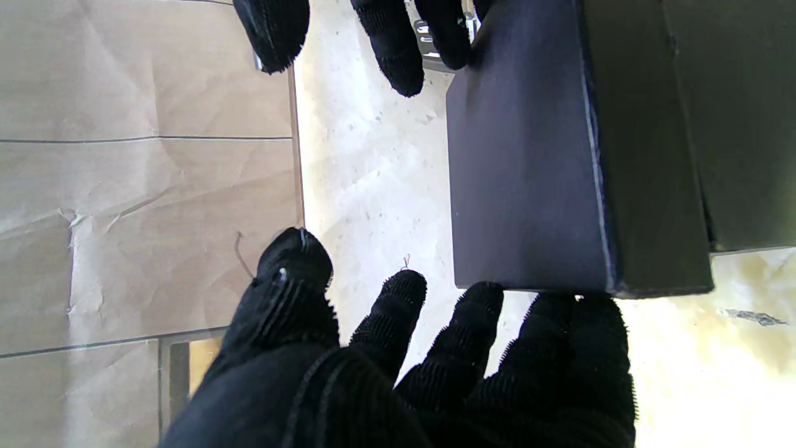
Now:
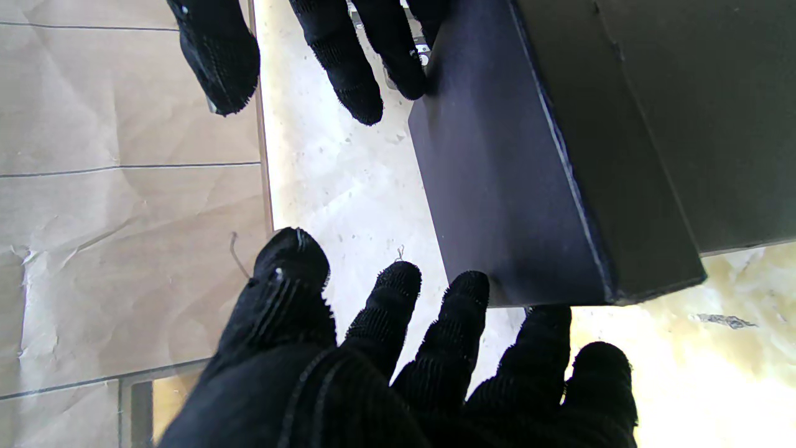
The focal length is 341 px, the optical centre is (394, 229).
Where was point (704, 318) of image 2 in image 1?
[733, 314]
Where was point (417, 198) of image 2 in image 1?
[443, 180]
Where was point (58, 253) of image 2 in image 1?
[102, 218]
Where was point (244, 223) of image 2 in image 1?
[276, 197]
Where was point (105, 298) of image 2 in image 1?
[146, 262]
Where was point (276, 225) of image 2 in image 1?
[306, 201]
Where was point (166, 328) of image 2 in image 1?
[202, 294]
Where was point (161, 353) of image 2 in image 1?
[198, 316]
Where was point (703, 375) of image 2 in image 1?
[726, 369]
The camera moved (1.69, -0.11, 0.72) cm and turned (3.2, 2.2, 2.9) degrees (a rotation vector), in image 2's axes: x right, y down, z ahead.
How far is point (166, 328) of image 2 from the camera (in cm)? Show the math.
In image 1: (202, 294)
Lens distortion: small
With the camera's turn undone = (202, 294) rotated by (-3.2, -2.2, -2.9) degrees = (186, 326)
Disparity in x = 186 - 166 = 20 px
Pixels from centre = 186 - 394 = -208 px
Depth = (focal length × move right - pixels from centre × move ahead) / disparity = (341 × 1.69 - (-208) × 0.72) / 20 = (576.29 - (-149.76)) / 20 = 726.05 / 20 = 36.3 cm
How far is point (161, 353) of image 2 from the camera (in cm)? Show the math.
In image 1: (198, 316)
Lens distortion: small
With the camera's turn undone = (198, 316) rotated by (-3.2, -2.2, -2.9) degrees = (182, 350)
Disparity in x = 182 - 161 = 21 px
Pixels from centre = 182 - 394 = -212 px
Depth = (focal length × move right - pixels from centre × move ahead) / disparity = (341 × 1.69 - (-212) × 0.72) / 21 = (576.29 - (-152.64)) / 21 = 728.93 / 21 = 34.7 cm
